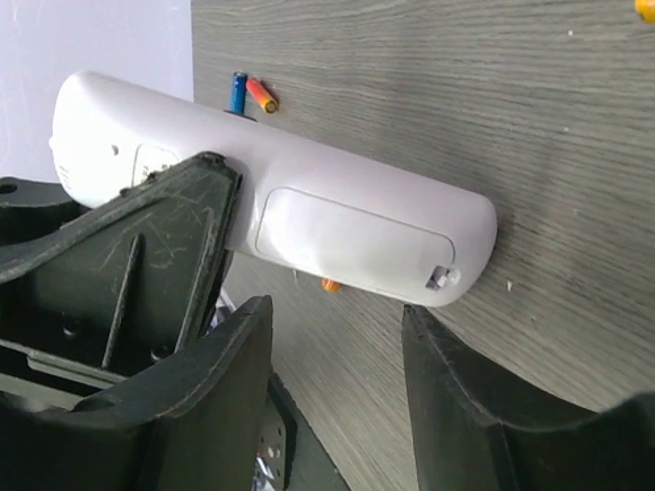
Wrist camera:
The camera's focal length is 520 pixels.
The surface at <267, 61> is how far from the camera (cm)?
35.5cm

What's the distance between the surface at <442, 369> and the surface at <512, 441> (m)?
0.042m

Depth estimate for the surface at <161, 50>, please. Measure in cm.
59.9cm

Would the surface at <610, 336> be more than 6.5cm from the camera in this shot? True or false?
True

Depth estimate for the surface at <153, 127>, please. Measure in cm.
14.9cm

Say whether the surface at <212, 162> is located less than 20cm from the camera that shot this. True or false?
True

